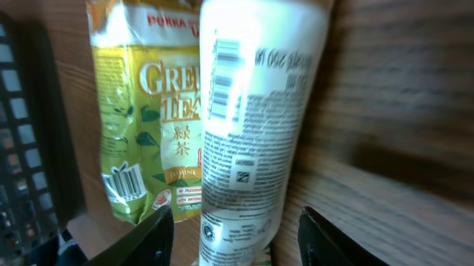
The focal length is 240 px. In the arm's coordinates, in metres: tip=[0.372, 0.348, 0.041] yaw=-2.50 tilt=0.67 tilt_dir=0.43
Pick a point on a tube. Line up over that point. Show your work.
Tube: at (262, 38)
Where the gripper would land: (234, 219)
Offset right in the image ≈ 0.010 m
Offset up in the image ≈ 0.066 m
Image right, in the arm's axes = (cos(yaw), sin(yaw)) = (cos(-2.50), sin(-2.50)) = (-0.801, -0.598)
Image up, in the arm's axes = (-sin(yaw), cos(yaw)) = (0.598, -0.801)
Move = offset right × image right + offset up × image up = 0.010 × (-0.801, -0.598) + 0.066 × (0.598, -0.801) = (0.031, -0.059) m
New position = tip + move = (0.372, 0.348) + (0.031, -0.059) = (0.403, 0.289) m
Distance to move = √(0.031² + (-0.059)²) = 0.067 m
Already lined up (within 0.02 m)? 0.067 ≥ 0.02, so no
